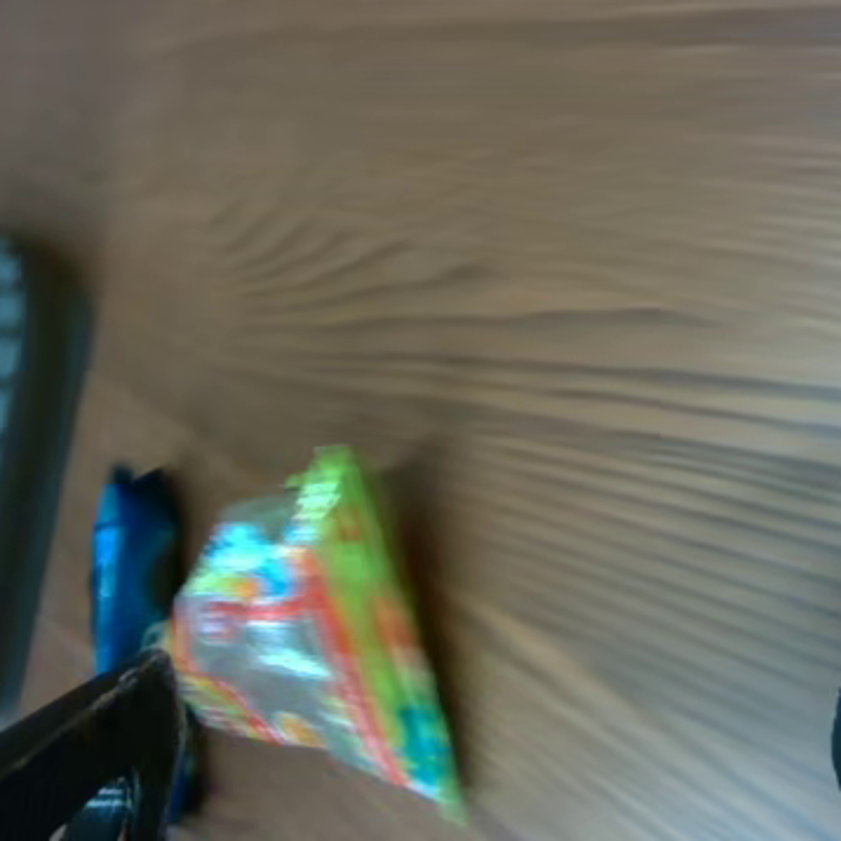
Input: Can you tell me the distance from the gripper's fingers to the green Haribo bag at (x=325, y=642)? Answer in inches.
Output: about 7.5 inches
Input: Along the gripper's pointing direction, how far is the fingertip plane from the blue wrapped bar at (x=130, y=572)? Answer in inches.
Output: about 9.3 inches
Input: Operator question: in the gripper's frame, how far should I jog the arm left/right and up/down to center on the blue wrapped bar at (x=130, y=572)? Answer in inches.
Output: 7.3 inches left, 6.1 inches down
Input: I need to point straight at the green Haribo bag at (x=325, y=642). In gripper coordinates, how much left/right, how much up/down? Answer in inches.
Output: 2.5 inches left, 4.5 inches down
